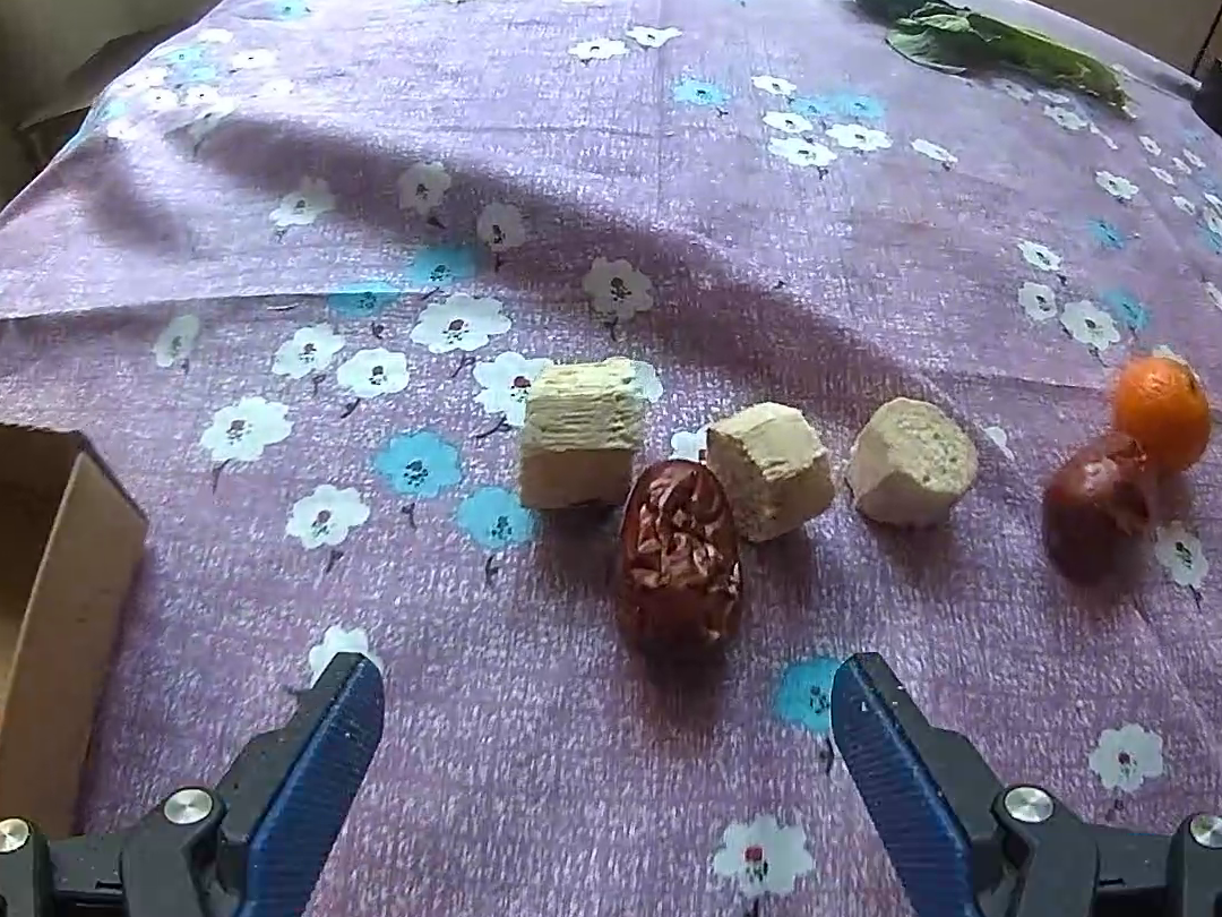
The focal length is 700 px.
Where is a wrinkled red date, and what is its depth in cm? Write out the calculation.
Pixel: (680, 558)
Opposite edges: (618, 561), (741, 561)
Apparent span = 741 - 618 = 123 px
Physical span ≈ 2.5 cm
Depth = focal length × physical span / apparent span = 700 × 2.5 / 123 = 14.2 cm
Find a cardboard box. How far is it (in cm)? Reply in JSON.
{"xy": [86, 504], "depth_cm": 12.3}
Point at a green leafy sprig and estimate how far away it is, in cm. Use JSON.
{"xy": [986, 40], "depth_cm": 30.3}
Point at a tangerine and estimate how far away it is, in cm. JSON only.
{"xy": [1161, 411], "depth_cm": 15.7}
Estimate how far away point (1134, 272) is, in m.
0.226
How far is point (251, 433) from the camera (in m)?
0.175
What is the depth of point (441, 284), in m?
0.203
